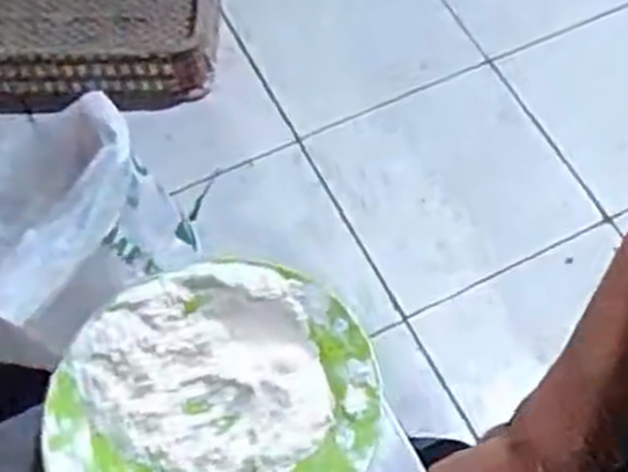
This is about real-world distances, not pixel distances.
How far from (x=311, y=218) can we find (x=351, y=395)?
0.92 meters

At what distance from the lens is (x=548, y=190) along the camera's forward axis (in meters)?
1.53

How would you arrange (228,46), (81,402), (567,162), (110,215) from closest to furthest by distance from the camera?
(81,402) → (110,215) → (567,162) → (228,46)

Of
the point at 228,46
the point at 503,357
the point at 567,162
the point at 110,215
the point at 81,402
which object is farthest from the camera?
the point at 228,46

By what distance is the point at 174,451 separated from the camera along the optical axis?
0.64m

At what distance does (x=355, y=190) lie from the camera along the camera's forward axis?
5.091 ft

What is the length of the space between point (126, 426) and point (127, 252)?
51.7 centimetres

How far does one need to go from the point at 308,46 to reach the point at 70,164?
66.5 centimetres

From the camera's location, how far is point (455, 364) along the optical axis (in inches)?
54.25

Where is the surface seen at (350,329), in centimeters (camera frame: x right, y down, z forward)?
(2.7, 6.7, 65.0)

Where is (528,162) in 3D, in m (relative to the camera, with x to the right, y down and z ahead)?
(0.380, -0.129, 1.563)

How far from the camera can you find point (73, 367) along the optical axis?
653mm

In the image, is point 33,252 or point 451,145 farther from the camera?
point 451,145

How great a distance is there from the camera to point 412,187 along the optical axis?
1.55 m

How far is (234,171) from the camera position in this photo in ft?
5.17

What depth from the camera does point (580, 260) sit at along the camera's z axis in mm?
1466

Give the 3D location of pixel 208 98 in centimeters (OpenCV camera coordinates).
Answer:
(-18.8, -25.0, 167.3)

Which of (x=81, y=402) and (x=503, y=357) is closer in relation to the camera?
(x=81, y=402)

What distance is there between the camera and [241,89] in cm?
173.6

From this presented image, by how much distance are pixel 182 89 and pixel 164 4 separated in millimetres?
231

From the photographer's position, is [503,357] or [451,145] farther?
[451,145]

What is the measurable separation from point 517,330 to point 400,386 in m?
0.21

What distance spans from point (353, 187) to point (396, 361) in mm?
336
